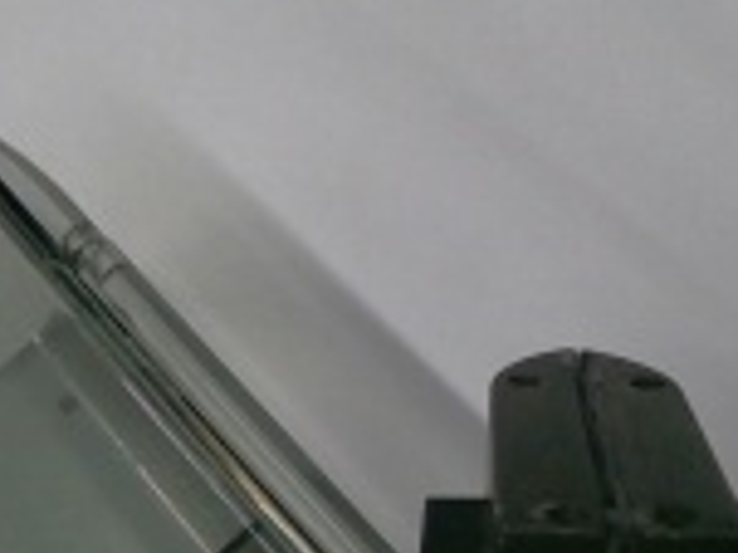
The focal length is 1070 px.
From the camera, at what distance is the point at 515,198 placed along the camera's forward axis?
0.548 feet

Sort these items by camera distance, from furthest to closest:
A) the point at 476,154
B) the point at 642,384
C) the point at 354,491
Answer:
1. the point at 476,154
2. the point at 354,491
3. the point at 642,384

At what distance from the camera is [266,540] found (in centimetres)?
15.2

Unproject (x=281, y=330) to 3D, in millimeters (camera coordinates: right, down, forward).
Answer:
(-13, 9, 166)

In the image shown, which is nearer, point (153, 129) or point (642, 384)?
point (642, 384)

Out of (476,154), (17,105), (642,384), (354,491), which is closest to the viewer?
(642,384)

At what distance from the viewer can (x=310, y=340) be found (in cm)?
16.5

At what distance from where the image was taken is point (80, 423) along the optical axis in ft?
0.550

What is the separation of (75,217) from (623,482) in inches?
5.07

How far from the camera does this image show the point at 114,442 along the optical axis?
165 millimetres

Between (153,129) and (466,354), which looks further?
(153,129)

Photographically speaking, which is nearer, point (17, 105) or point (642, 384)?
point (642, 384)

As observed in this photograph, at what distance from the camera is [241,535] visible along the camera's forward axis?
0.153 meters

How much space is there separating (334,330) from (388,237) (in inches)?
0.68

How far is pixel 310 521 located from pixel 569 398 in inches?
2.72

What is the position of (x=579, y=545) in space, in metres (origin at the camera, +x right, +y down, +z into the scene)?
(0.015, 0.019, 0.072)

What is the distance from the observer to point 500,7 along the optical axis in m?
0.184

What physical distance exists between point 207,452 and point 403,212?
48 mm

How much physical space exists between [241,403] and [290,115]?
0.168ft

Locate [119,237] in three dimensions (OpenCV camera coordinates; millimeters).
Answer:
(-41, -6, 181)

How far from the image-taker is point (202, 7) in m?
0.199

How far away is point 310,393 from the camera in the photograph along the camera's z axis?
161mm

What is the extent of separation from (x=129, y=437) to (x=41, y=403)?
1.7 centimetres
